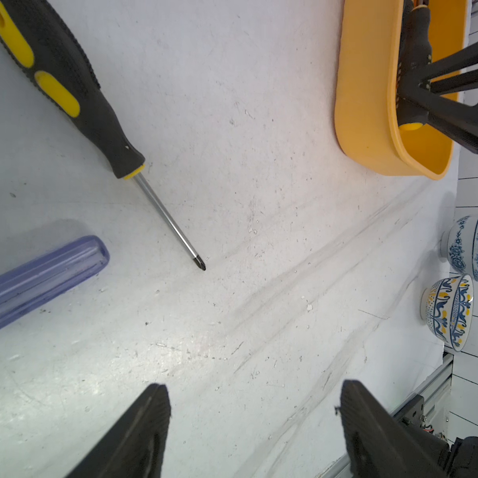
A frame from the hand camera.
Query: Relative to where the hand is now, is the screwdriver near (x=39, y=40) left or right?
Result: Left.
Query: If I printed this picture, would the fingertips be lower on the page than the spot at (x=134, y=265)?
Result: Yes.
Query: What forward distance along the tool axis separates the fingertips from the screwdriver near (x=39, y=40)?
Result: 6.5 centimetres.
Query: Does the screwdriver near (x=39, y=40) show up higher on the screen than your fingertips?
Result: Yes.
